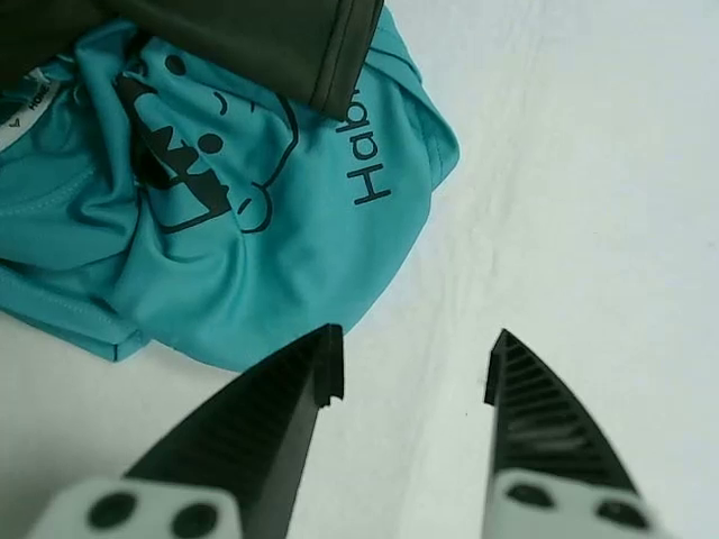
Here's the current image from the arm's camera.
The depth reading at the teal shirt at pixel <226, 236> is 22.8 cm.
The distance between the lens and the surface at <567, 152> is 27.3 cm.
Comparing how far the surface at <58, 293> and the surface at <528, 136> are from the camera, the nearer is the surface at <58, 293>.
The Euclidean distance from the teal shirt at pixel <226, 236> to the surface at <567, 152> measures 18.3 cm.
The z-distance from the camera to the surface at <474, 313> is 26.8 cm.
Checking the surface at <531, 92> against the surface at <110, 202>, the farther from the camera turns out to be the surface at <531, 92>.
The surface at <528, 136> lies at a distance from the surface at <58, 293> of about 24.3 cm.
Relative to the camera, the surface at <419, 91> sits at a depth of 24.0 cm.
